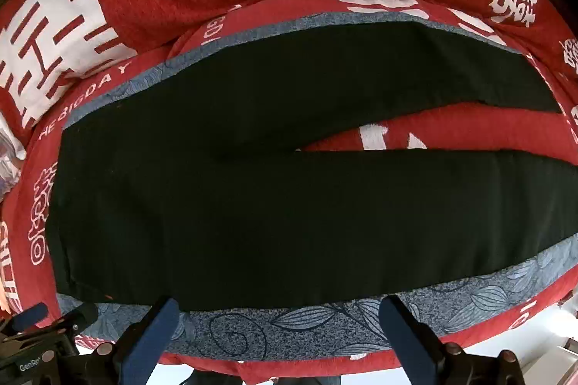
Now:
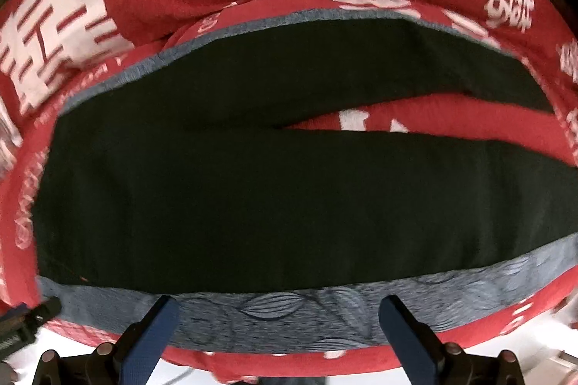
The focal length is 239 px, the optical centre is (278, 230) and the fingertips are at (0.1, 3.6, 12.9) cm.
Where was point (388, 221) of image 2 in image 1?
[409, 236]
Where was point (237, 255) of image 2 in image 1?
[270, 273]
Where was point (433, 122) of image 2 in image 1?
[448, 134]
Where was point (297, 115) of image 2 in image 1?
[321, 134]
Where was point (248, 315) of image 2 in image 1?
[281, 328]
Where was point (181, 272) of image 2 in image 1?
[214, 290]
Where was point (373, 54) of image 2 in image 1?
[387, 65]
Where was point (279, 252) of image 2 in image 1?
[311, 269]
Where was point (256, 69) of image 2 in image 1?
[273, 81]
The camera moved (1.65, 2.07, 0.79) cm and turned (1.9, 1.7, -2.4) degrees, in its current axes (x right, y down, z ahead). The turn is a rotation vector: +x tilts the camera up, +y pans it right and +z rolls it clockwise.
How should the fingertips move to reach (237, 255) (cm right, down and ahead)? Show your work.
In image 1: (270, 273)
Lens distortion: small
Without the rotation = (270, 273) rotated by (-1.9, -1.7, 2.4) degrees = (261, 281)
Parallax in y = 281 - 255 = 26 px
Pixels from centre = 281 - 230 = 51 px
Depth = (focal length × move down - pixels from centre × move ahead) / parallax = (239 × 2.07 - 51 × 0.79) / 26 = (494.73 - 40.29) / 26 = 454.44 / 26 = 17.5 cm
Right of the camera = (x - centre x) × depth / focal length = (237 - 278) × 17.5 / 239 = -3.0 cm
Down from the camera = (y - centre y) × depth / focal length = (255 - 230) × 17.5 / 239 = 1.8 cm
Offset = (right, down, depth) - fingertips = (-3.0, 1.8, 17.5) - (0.1, 3.6, 12.9) = (-3.1, -1.8, 4.6) cm
Between the fingers? no
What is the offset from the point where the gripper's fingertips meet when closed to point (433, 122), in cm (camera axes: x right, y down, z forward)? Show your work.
In image 1: (448, 134)
Lens distortion: too large to triangulate
Depth ≈ 16.8 cm
Right of the camera ≈ 14.1 cm
Down from the camera ≈ -9.9 cm
Offset = (right, down, depth) - fingertips = (14.1, -9.9, 16.8) - (0.1, 3.6, 12.9) = (14.0, -13.5, 3.9) cm
Between the fingers? no
